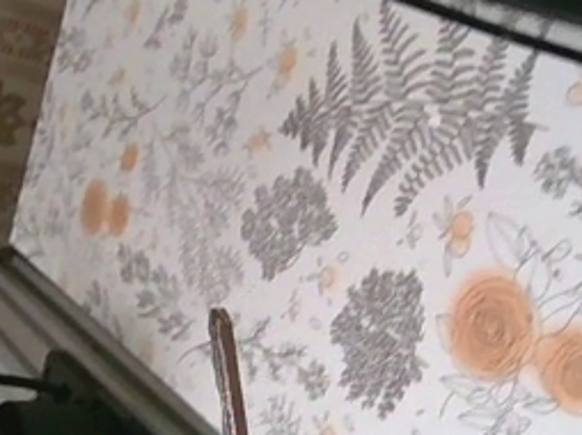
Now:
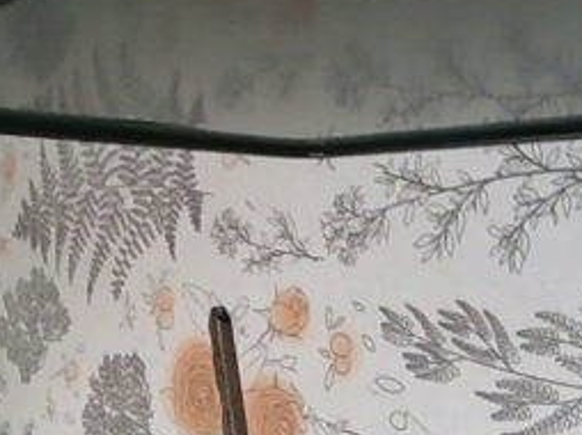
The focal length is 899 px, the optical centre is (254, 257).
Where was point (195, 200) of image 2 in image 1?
[522, 131]
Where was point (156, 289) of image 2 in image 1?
[453, 214]
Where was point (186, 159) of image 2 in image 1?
[519, 87]
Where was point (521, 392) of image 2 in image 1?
out of view
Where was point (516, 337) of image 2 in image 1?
out of view
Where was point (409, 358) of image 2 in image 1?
out of view
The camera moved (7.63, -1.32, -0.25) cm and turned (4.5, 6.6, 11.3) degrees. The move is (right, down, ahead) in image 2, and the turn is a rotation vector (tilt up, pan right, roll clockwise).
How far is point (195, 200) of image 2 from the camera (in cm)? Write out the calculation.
Match in image 1: (522, 131)
Lens distortion: small
With the camera's turn undone = (522, 131) rotated by (-4.5, -6.6, -11.3) degrees = (389, 166)
Shift in x = 389 - 195 = 194 px
Pixels from centre = 389 - 254 = 135 px
Depth = (focal length × move right - pixels from centre × move ahead) / shift = (899 × 7.63 - 135 × (-0.25)) / 194 = (6859.37 - (-33.75)) / 194 = 6893.12 / 194 = 35.5 cm
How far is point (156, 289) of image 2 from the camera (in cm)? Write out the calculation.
Match in image 1: (453, 214)
Lens distortion: small
With the camera's turn undone = (453, 214) rotated by (-4.5, -6.6, -11.3) degrees = (342, 257)
Shift in x = 342 - 156 = 186 px
Pixels from centre = 342 - 254 = 88 px
Depth = (focal length × move right - pixels from centre × move ahead) / shift = (899 × 7.63 - 88 × (-0.25)) / 186 = (6859.37 - (-22)) / 186 = 6881.37 / 186 = 37.0 cm
